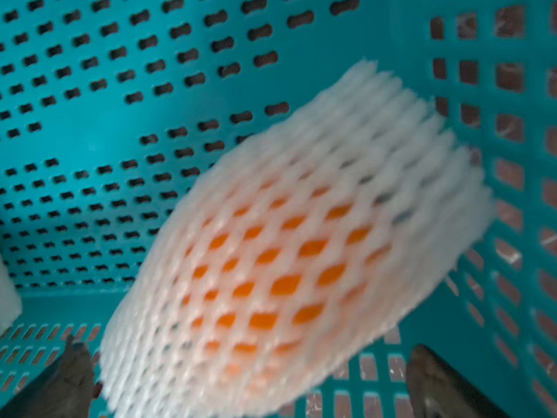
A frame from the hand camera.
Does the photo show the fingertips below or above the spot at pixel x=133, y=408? above
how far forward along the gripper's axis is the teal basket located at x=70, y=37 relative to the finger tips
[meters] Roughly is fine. 0.08
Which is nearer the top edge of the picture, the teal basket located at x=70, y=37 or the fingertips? the teal basket located at x=70, y=37
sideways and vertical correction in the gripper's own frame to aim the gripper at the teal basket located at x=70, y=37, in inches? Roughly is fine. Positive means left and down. [3, -3]
